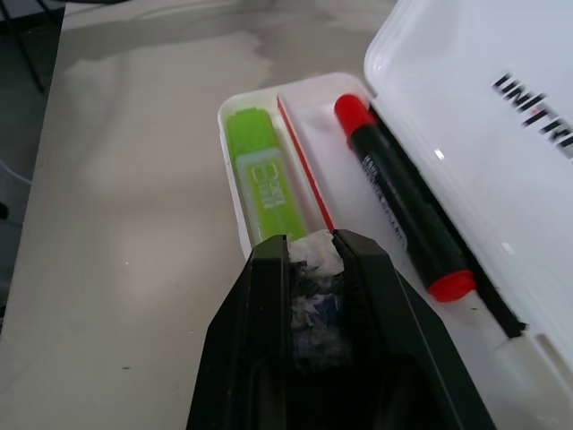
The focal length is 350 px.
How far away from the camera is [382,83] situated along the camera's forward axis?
7.91 inches

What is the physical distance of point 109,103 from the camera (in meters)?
0.253

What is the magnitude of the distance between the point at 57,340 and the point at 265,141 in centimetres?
13.5

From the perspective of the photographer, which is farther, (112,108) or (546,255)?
(112,108)

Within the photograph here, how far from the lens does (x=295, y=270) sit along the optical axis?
0.082m

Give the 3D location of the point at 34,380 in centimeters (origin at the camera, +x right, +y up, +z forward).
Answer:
(-10.3, -6.9, 14.5)

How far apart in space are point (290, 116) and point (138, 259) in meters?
0.121

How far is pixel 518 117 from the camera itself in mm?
136

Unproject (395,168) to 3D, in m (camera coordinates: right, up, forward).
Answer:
(0.054, 0.022, 0.168)

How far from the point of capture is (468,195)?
151mm

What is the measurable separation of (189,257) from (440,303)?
4.48 inches

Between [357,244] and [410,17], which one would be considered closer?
[357,244]

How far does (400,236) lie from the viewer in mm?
157

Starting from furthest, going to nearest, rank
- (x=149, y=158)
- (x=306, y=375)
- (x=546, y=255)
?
(x=149, y=158) > (x=546, y=255) > (x=306, y=375)

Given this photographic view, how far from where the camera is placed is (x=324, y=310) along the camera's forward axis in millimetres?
76

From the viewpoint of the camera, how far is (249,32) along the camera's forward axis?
0.289 metres

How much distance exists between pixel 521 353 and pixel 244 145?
0.493ft

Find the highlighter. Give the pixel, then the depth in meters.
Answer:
(264, 179), 0.174 meters
